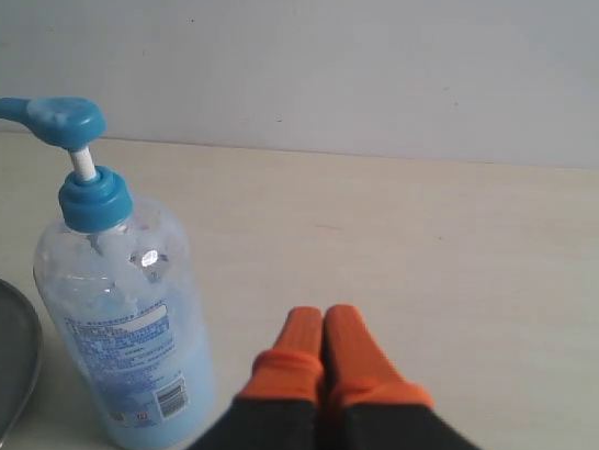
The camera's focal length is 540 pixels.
What distance separates the point at (154,434) from the camera in meters? Number only.

0.389

At what distance from the camera does the point at (41,96) appear in meters? Number only.

0.687

Estimate depth: the point at (576,15). Answer in meters. Number only.

0.532

Is it more than 0.7 m from the camera to the point at (102,214)?

no

depth of the point at (214,280)
Answer in meters. Number only.

0.528

Please tell me whether the point at (98,259) or the point at (215,413) is farther from the camera.

point at (215,413)

